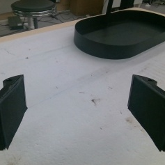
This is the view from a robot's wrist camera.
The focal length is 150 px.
the tray @ (97,51) camera distance: 30 centimetres
the point at (124,90) camera distance: 24 centimetres
the point at (102,95) camera distance: 23 centimetres
the point at (85,109) camera distance: 20 centimetres
the point at (37,158) camera distance: 15 centimetres
